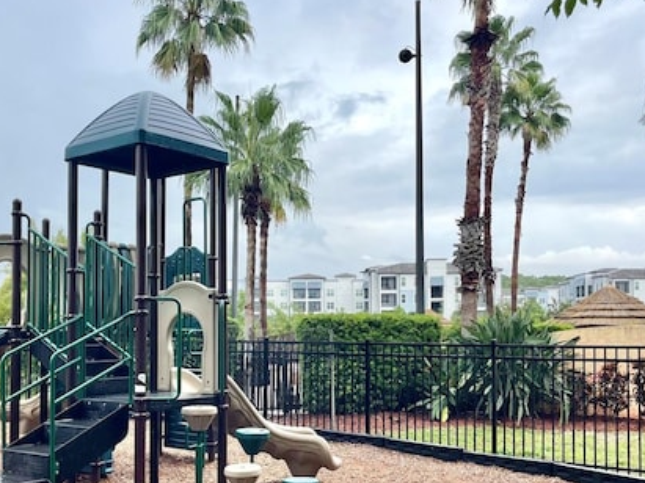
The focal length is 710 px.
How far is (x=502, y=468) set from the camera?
8192mm

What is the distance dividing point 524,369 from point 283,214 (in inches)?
667

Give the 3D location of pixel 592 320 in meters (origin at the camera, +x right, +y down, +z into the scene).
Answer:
(6.45, 1.92, 17.41)

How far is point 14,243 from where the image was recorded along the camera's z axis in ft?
21.9

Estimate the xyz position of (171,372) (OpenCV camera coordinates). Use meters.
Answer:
(-1.39, 1.21, 6.45)

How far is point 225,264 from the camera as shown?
7.03 m

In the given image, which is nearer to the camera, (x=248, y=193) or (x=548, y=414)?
(x=548, y=414)

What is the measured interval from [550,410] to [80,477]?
8756 millimetres

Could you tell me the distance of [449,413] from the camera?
13.0m

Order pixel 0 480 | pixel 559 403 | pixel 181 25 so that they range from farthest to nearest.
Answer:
pixel 181 25, pixel 559 403, pixel 0 480

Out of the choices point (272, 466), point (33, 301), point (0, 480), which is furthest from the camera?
point (272, 466)

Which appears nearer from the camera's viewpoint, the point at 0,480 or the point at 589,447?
the point at 0,480

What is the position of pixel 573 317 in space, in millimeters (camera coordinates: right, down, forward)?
(6254, 1921, 18135)

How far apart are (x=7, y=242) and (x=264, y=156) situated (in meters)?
17.3

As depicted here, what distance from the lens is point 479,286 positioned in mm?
15117

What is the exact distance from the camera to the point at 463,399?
1284cm

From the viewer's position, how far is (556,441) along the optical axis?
11.0 metres

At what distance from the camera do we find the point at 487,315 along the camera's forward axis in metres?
14.7

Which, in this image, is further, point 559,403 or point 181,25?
point 181,25

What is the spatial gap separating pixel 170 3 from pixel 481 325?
1343cm

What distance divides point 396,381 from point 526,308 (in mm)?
2899

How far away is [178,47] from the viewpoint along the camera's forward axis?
822 inches

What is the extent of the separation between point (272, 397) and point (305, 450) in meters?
6.80
